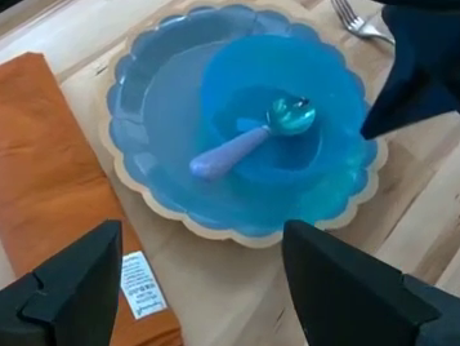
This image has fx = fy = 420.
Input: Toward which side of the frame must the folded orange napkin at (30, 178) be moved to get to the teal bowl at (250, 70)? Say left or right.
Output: right
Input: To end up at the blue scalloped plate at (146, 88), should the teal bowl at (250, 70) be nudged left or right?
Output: left
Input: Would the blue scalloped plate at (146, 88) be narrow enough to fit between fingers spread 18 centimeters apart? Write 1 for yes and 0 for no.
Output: 0
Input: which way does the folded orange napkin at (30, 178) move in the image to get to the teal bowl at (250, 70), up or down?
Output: up
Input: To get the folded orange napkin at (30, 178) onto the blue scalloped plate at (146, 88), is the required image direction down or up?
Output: up
